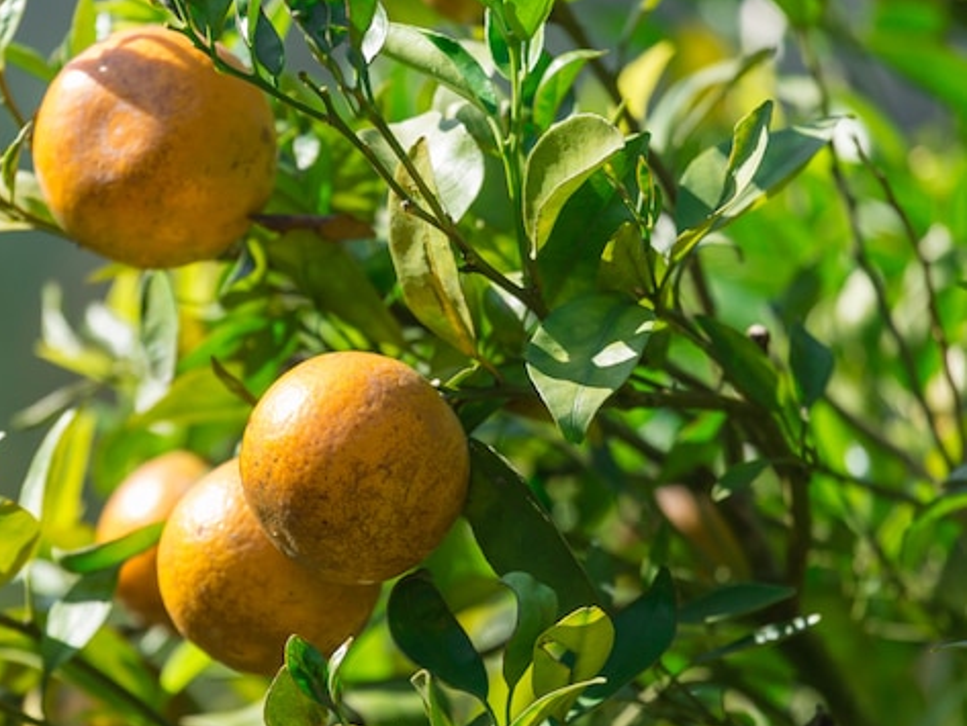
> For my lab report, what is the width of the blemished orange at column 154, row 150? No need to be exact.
Around 7 centimeters
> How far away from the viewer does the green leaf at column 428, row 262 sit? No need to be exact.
Around 76 centimeters
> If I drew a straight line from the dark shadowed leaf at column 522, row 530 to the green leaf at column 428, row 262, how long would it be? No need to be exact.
Around 8 centimeters
